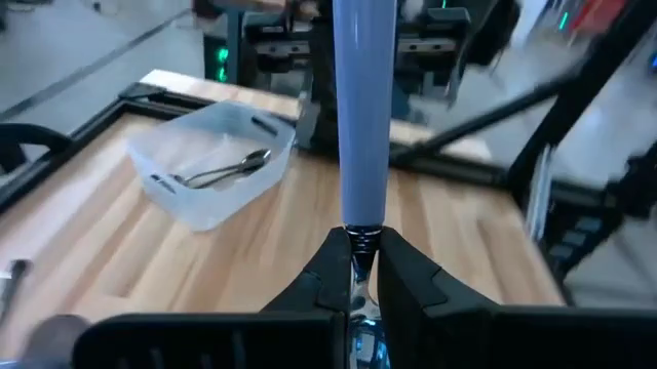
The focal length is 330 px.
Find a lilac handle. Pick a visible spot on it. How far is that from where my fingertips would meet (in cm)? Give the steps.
Where the fingertips would meet: pixel (361, 245), depth: about 11.0 cm
Lilac handle: pixel (361, 72), depth: about 8.7 cm
Forward = object depth - fingertip depth = 8.7 - 11.0 = -2.3 cm
Right of the fingertips: about -0.2 cm
Down from the fingertips: about -4.9 cm
Straight-line distance = sqrt(forward^2 + right^2 + down^2) = sqrt((-2.3)^2 + (-0.2)^2 + (-4.9)^2) = 5.4 cm
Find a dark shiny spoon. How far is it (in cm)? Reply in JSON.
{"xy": [257, 159], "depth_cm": 53.0}
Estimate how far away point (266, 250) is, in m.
0.428
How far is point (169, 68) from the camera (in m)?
2.563
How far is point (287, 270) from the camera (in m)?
0.413
